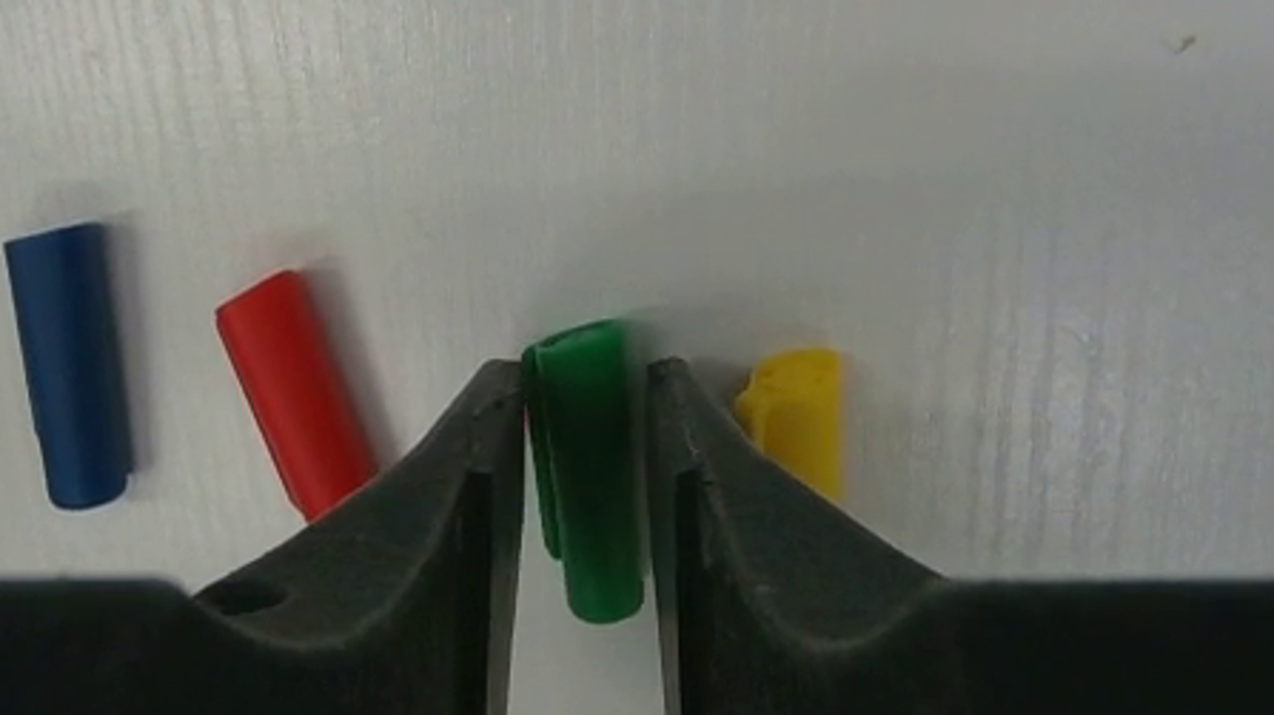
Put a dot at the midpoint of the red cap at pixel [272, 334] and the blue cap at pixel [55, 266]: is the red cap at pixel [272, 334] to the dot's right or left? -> right
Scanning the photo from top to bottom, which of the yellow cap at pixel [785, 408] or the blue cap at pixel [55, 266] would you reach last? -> the yellow cap
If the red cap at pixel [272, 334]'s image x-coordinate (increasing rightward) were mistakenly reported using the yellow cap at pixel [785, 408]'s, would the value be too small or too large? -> too large
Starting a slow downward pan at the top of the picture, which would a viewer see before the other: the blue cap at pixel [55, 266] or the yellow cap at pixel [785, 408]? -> the blue cap
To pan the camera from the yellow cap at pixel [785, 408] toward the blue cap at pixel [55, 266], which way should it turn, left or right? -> left
